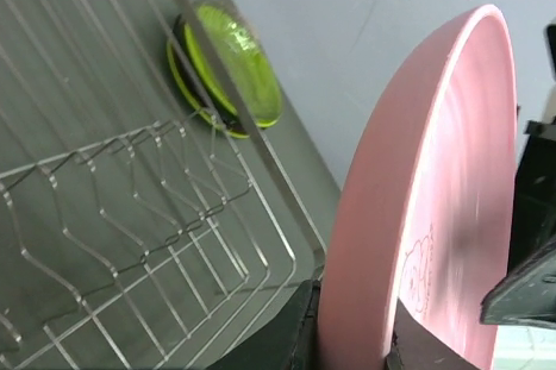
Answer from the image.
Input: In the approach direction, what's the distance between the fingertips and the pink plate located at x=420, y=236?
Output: ~4.3 cm.
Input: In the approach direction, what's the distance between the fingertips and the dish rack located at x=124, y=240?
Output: ~16.3 cm.
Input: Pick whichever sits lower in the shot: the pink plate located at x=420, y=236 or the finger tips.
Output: The finger tips.
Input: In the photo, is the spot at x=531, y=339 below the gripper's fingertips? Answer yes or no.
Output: Yes.
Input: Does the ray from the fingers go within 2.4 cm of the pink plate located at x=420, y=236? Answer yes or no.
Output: No.
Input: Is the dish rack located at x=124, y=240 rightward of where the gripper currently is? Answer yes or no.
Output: No.
